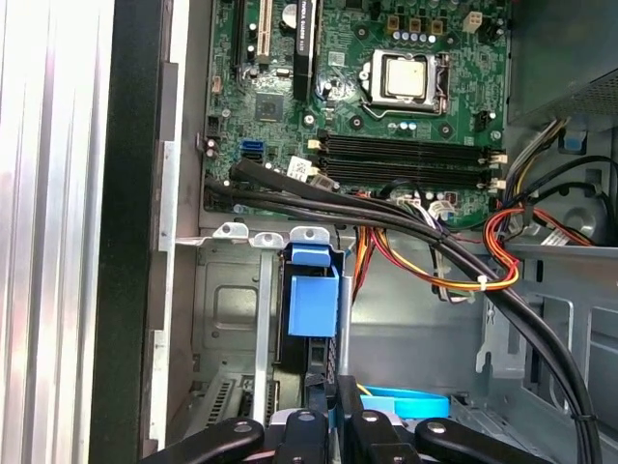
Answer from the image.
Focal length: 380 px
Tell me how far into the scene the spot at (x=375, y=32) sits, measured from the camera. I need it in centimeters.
31.3 cm

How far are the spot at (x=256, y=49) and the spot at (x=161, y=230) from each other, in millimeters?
210 mm

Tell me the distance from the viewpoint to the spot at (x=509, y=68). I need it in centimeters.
32.4 cm

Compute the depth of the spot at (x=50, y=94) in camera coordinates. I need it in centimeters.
30.9 cm

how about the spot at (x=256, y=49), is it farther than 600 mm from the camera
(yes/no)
no

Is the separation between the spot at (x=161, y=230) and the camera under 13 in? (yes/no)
yes

